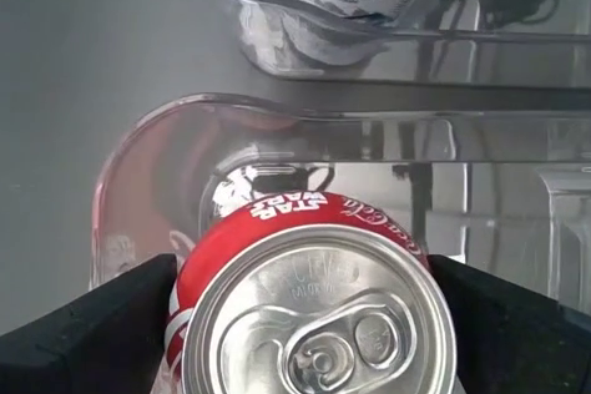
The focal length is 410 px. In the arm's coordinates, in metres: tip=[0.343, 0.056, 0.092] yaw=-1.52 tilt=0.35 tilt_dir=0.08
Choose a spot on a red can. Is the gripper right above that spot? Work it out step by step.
Red can: pixel (314, 309)
Spot straight below the gripper: (310, 271)
Error right in the picture ≈ -0.001 m
Error up in the picture ≈ -0.002 m
Picture right, in the arm's axes = (cos(yaw), sin(yaw)) = (cos(-1.52), sin(-1.52)) = (0.051, -0.999)
Picture up, in the arm's axes = (-sin(yaw), cos(yaw)) = (0.999, 0.051)
Move = error right × picture right + error up × picture up = -0.001 × (0.051, -0.999) + (-0.002) × (0.999, 0.051) = (-0.002, 0.001) m
Goal = tip + move = (0.343, 0.056) + (-0.002, 0.001) = (0.341, 0.057) m
Length of the move = √((-0.002)² + 0.001²) = 0.002 m
Lined up (within 0.02 m)? 0.002 < 0.02, so yes
